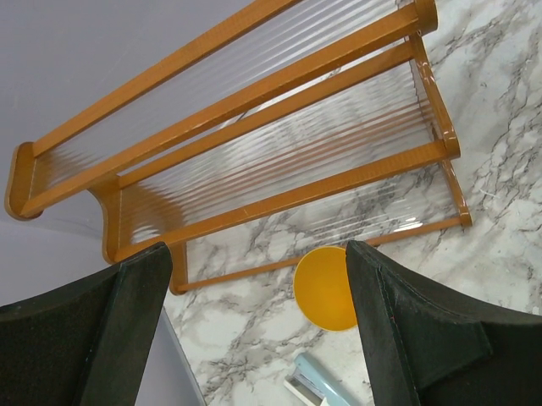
gap fingertips the bowl at (323, 293) = 24.9 cm
